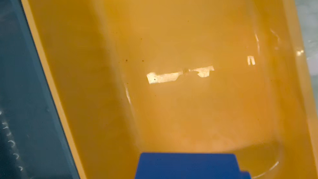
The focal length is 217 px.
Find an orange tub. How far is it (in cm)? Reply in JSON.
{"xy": [61, 59], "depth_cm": 15.7}
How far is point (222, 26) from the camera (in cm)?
17.7
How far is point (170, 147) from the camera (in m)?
0.21
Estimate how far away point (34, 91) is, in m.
0.24
